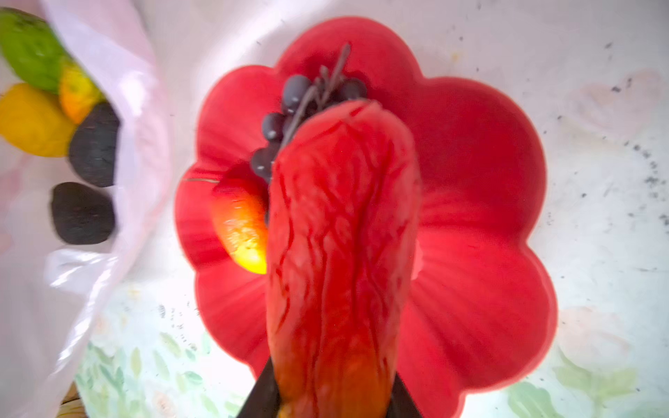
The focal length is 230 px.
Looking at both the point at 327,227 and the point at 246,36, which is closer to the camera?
the point at 327,227

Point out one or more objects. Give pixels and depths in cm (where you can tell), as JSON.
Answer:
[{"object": "yellow fruit", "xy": [32, 119]}, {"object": "long red-and-yellow toy fruit", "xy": [340, 235], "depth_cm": 6.2}]

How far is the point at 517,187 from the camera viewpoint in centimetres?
11.1

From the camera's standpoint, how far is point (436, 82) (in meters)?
0.113

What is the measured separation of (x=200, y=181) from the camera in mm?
187

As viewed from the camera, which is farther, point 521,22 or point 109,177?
point 109,177

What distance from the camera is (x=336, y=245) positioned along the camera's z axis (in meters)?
0.061

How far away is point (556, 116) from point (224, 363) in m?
0.375

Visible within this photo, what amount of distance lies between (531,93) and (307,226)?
6.43 inches

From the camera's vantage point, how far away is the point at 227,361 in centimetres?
28.6

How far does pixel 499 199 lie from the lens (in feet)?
0.392

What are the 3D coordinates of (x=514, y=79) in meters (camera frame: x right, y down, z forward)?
(0.111, -0.080, 0.140)

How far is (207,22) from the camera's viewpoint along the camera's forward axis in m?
0.210

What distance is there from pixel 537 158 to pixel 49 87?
0.418m

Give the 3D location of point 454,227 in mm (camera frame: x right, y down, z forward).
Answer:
(80, 4, 148)

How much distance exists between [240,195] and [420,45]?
0.157 meters

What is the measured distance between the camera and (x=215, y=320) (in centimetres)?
21.1

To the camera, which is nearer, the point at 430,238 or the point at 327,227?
the point at 327,227
